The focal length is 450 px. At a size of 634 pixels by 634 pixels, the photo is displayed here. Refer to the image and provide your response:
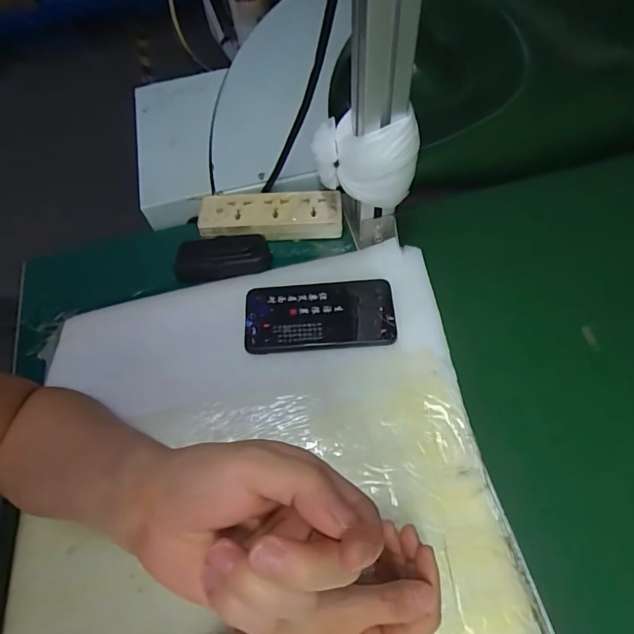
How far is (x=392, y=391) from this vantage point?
0.436 metres

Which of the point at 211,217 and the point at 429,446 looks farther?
the point at 211,217

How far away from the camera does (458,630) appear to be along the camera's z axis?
0.341 m

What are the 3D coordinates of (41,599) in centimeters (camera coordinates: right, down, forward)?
(-22.7, 23.3, 36.9)

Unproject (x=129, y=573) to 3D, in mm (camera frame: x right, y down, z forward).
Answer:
(-160, 218, 382)

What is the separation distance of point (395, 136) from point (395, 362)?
8.33 inches

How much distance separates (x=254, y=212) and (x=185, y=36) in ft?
7.138

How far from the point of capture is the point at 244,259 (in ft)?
1.670

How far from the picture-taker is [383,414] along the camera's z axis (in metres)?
0.426

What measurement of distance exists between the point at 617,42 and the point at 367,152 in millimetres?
586

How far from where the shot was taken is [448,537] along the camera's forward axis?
37.2 cm

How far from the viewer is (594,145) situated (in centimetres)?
60.5

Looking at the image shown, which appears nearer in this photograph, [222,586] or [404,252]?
[222,586]

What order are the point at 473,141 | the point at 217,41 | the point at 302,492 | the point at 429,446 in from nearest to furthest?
the point at 302,492 → the point at 429,446 → the point at 473,141 → the point at 217,41

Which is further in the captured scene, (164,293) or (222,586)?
(164,293)

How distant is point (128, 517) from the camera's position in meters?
0.231

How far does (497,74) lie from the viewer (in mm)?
715

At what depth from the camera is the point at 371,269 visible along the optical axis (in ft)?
1.598

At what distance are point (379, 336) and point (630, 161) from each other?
43.9 cm

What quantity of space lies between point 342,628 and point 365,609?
1.9 cm

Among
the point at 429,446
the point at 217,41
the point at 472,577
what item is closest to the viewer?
the point at 472,577

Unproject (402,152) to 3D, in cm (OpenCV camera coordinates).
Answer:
(7.6, -14.7, 39.9)

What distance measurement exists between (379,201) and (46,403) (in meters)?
0.343
